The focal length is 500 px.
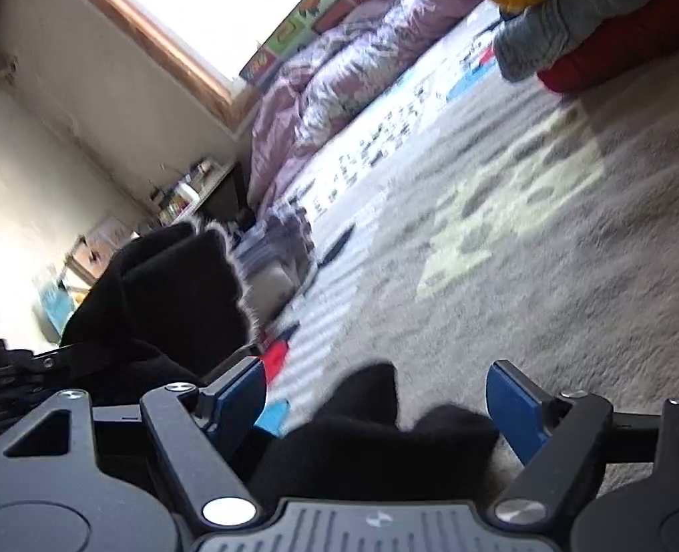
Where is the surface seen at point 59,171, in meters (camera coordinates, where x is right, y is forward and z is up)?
(-1.419, 2.179, 0.502)

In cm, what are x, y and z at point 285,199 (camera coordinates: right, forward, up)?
(-14.7, 132.9, 20.5)

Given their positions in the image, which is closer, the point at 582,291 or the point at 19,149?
the point at 582,291

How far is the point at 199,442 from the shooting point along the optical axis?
0.075 metres

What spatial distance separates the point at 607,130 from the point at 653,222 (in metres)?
0.106

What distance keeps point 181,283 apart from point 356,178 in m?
0.556

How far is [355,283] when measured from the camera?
428 millimetres

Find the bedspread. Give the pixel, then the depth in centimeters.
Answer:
[616,267], 18.5 centimeters

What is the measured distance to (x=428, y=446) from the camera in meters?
0.137

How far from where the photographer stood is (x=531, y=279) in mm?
232

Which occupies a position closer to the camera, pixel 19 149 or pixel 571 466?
pixel 571 466

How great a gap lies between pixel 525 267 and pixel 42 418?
22.6 cm

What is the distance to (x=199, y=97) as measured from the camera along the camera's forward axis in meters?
1.981

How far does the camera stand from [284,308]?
1.830ft

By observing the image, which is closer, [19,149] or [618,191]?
[618,191]

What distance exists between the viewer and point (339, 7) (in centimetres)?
158.8

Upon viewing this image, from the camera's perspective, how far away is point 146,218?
242.9 cm

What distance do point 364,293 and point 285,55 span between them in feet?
5.274
